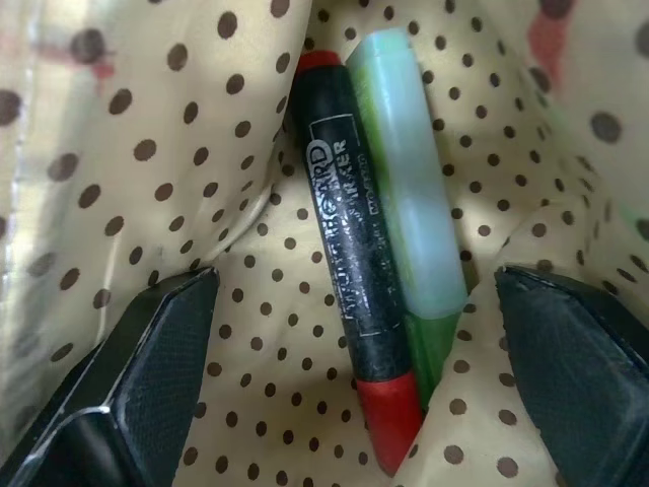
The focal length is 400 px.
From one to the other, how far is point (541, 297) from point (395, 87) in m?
0.065

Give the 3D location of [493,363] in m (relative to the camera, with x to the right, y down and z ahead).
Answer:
(0.043, 0.029, 0.098)

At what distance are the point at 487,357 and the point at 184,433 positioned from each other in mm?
72

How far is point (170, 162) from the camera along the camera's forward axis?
0.071m

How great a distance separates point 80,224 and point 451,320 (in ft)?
0.304

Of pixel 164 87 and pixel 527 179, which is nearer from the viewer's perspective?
pixel 164 87

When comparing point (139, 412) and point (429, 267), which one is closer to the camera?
point (139, 412)

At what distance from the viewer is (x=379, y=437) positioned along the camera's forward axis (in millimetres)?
111

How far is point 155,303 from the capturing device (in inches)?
2.79

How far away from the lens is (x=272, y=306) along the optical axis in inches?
4.59

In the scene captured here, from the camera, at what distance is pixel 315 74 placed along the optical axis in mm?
108

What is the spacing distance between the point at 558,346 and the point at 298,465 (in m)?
0.075

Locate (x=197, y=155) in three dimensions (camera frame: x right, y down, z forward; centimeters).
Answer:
(-2.3, -1.7, 7.6)

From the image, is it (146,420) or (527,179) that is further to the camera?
(527,179)

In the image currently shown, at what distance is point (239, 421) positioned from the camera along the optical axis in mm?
108

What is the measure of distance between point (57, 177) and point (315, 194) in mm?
67

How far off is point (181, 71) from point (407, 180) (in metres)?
0.067

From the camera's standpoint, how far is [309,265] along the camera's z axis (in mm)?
121

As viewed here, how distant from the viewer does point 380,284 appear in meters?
0.111

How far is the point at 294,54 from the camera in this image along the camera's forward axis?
0.080 m

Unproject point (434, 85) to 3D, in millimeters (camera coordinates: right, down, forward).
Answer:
(35, -48, 122)
